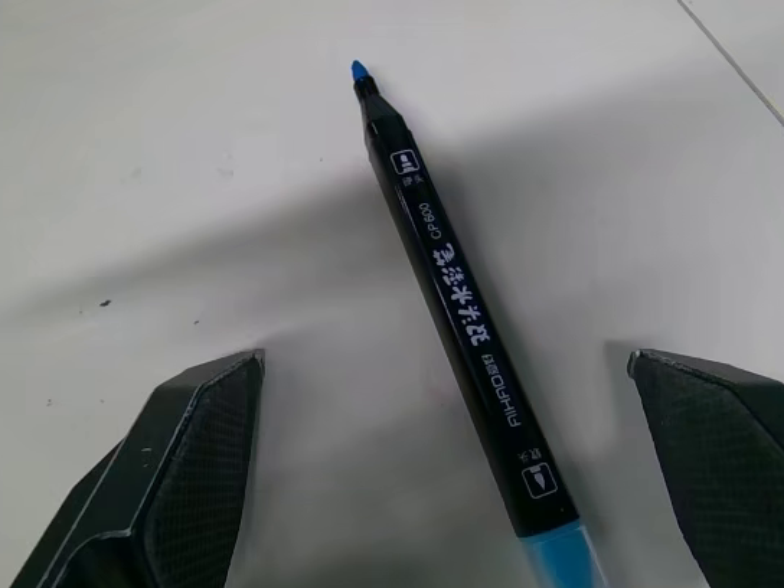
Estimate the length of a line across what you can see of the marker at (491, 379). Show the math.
Real size: about 1.1 cm
Opposite edges: (461, 392), (514, 370)
Size in the image = sqrt((514 - 461)^2 + (392 - 370)^2) = 57 px
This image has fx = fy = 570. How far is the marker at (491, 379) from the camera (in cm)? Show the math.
Distance from the camera = focal length * real size / size in the image = 570 * 1.1 / 57 = 11.0 cm
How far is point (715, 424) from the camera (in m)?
0.077
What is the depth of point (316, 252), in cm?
12.1
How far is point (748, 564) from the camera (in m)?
0.069
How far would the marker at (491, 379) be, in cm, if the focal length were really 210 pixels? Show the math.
Distance from the camera = focal length * real size / size in the image = 210 * 1.1 / 57 = 4.1 cm
